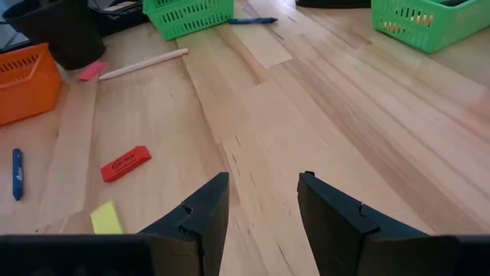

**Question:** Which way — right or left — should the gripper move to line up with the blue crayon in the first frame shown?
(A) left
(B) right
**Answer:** (A)

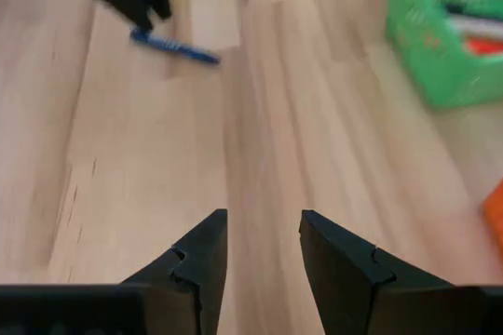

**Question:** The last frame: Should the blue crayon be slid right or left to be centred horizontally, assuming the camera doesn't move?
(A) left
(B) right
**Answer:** (B)

